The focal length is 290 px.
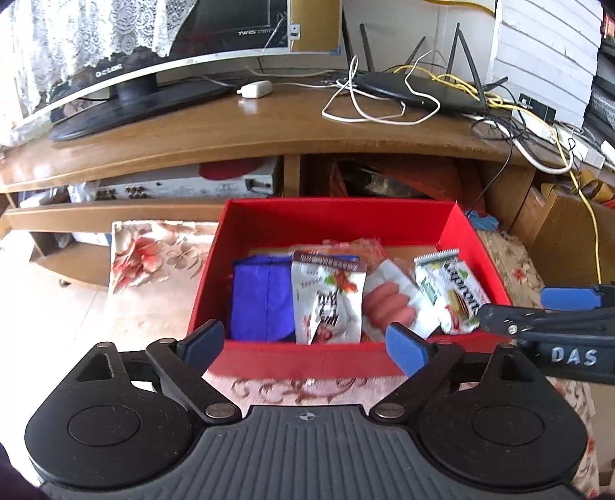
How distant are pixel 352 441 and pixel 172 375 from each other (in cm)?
5.3

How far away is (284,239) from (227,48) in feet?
1.173

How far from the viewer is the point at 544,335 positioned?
0.085 m

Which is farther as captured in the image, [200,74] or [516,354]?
[200,74]

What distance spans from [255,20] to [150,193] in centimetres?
33.7

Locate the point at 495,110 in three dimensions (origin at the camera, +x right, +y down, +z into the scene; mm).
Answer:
(361, -286, 409)

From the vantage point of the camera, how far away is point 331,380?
0.801 feet

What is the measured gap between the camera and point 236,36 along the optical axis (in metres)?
0.370

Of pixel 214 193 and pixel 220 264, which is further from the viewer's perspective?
pixel 214 193

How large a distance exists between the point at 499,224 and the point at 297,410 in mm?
583

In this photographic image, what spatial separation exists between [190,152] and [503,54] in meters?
0.728

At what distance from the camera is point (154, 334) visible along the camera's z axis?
0.267 meters

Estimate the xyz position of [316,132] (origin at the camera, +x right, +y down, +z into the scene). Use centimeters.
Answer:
(1.0, -14.6, 31.0)

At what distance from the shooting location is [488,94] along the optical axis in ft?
1.373

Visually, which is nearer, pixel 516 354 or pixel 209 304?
pixel 516 354

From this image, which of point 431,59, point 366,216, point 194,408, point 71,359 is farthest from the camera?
point 431,59

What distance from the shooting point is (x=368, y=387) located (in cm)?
23.9

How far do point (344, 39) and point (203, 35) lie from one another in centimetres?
26.1

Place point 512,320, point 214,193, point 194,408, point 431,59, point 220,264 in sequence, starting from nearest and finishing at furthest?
point 194,408 < point 512,320 < point 220,264 < point 214,193 < point 431,59

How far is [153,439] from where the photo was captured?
0.046 m

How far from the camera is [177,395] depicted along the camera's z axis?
6.9 centimetres

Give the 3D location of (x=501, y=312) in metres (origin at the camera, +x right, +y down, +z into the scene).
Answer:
(0.112, 0.031, 0.136)

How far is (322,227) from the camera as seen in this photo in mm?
342
